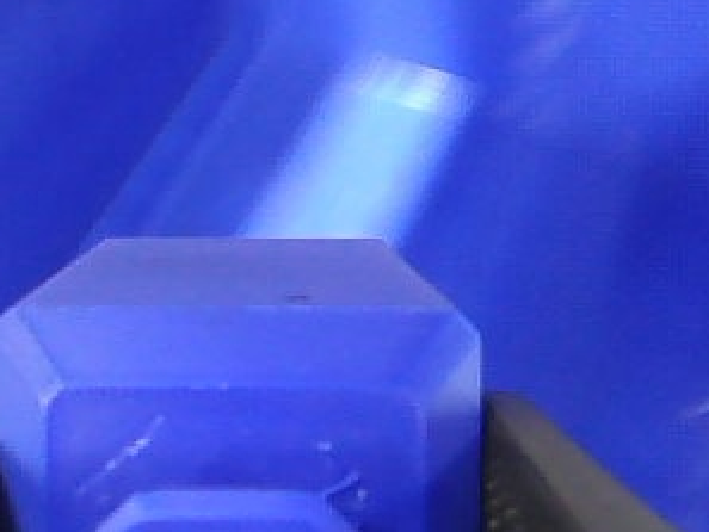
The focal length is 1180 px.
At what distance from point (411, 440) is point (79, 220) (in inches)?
15.73

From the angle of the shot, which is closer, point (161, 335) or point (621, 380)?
point (161, 335)

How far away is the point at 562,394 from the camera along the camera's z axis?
46.2cm

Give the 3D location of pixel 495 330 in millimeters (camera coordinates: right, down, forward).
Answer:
(55, 25, 479)

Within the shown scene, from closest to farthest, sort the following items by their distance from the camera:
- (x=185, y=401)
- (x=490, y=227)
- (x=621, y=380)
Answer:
1. (x=185, y=401)
2. (x=621, y=380)
3. (x=490, y=227)

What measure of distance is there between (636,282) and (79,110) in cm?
23.3

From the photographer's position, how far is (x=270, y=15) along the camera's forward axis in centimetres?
55.6

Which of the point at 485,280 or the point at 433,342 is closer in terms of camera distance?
the point at 433,342

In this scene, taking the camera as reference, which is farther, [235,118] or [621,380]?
[235,118]

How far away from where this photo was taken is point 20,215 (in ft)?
1.440

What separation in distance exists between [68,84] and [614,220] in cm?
23.3

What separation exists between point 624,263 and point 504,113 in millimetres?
92

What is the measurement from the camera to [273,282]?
129mm

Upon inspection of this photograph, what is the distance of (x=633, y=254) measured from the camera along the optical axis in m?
0.501

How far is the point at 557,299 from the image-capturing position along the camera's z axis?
1.598ft

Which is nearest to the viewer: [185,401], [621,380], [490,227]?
[185,401]

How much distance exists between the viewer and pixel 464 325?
0.120 meters

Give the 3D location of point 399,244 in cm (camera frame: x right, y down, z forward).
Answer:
(1.9, -0.9, 50.0)

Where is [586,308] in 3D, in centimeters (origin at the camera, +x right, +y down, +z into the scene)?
(9.1, 1.7, 48.5)

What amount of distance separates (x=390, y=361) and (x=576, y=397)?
0.364 m

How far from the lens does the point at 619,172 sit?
1.726 ft

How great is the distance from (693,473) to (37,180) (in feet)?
0.862

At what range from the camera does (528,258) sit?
49.8cm
